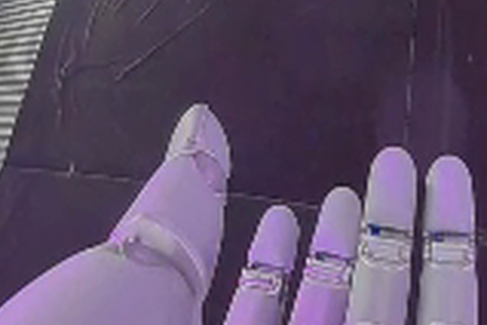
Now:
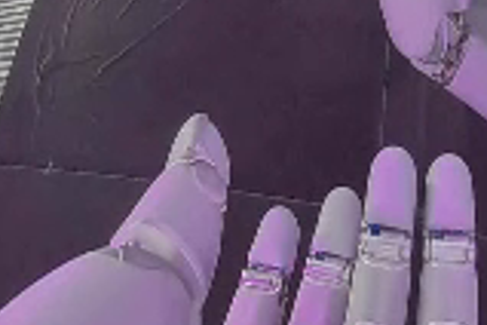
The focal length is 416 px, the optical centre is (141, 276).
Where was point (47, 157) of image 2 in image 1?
[69, 161]
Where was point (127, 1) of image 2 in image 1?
[148, 5]
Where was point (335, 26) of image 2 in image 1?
[357, 31]
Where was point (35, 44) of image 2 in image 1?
[56, 47]
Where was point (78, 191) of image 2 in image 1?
[100, 195]
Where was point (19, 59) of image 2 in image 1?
[41, 63]
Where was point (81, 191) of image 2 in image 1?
[103, 195]
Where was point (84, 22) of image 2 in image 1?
[105, 26]
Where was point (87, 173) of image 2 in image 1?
[109, 177]
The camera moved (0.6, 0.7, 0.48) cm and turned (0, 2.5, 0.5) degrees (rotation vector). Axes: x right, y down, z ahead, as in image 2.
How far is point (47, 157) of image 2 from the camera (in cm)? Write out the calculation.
Match in image 1: (69, 161)
Lens distortion: too large to triangulate
Estimated depth ≈ 96.1 cm
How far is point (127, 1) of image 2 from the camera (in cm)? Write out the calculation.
Match in image 1: (148, 5)
Lens distortion: too large to triangulate
Estimated depth ≈ 101.6 cm
